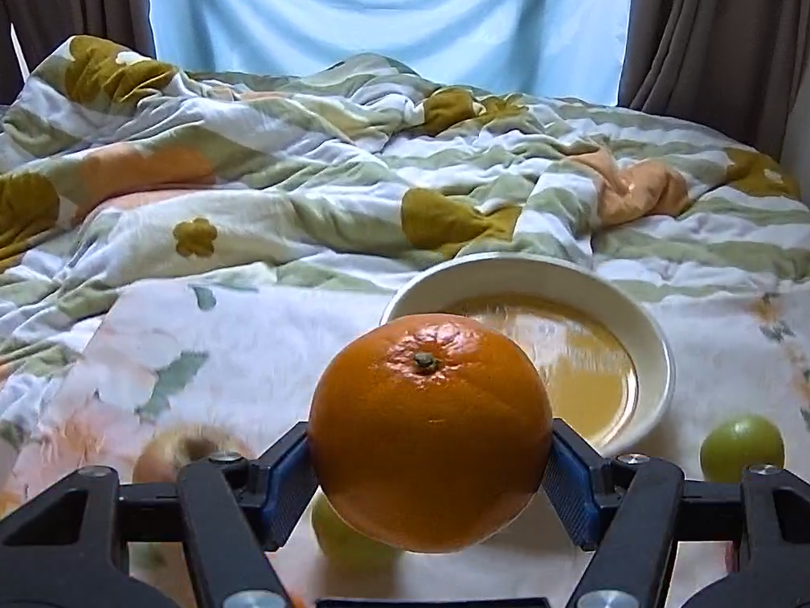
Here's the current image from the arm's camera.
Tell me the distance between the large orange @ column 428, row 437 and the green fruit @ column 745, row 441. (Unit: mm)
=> I get 276 millimeters.
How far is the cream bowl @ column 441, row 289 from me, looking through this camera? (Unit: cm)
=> Its depth is about 44.0 centimeters.
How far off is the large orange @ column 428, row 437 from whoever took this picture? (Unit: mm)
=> Somewhere near 112 millimeters.
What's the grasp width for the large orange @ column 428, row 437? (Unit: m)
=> I'd say 0.052 meters.
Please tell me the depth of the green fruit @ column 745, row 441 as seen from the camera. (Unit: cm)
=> Maybe 30.9 centimeters.
